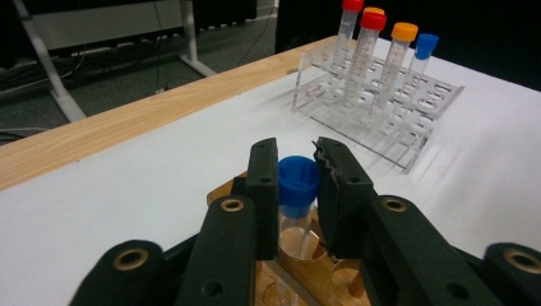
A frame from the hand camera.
pixel (237,22) depth estimate (centimeters) = 247.0
pixel (195,189) depth estimate (centimeters) = 24.4
pixel (176,195) depth estimate (centimeters) = 23.8
pixel (162,50) depth estimate (centimeters) = 196.1
pixel (406,15) depth estimate (centimeters) = 95.3
pixel (100,175) depth estimate (centimeters) = 24.7
viewer distance to pixel (304,232) (centimeters) = 10.7
